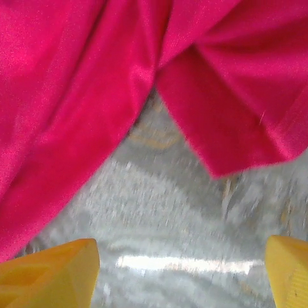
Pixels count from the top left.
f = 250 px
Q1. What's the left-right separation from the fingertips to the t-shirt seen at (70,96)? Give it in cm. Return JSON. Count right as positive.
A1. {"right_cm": -6.4}

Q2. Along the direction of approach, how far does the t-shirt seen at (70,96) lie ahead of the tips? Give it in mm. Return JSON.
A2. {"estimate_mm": 75}

